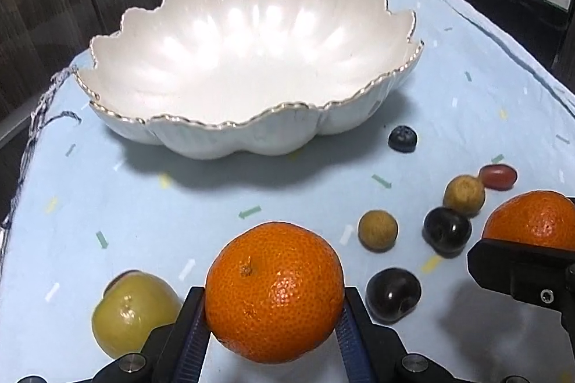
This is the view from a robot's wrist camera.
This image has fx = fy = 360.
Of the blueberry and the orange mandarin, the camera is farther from the blueberry.
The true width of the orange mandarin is 4.3 cm.
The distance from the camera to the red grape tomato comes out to 21.5 cm.
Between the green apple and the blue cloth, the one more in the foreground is the green apple.
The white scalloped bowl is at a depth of 19.8 cm.
